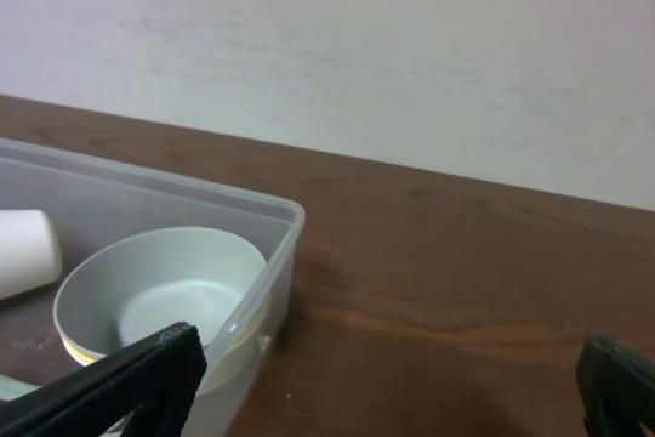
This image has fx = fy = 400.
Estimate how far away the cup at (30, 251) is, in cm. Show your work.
True size: about 5.8 cm
Opposite edges: (30, 210), (30, 289)
Size in pixels = 289 - 210 = 79 px
Distance from the camera = focal length * true size / size in pixels = 400 * 5.8 / 79 = 29.4 cm
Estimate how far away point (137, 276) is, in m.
0.28
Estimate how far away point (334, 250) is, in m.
0.41
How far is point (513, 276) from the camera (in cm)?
41.6
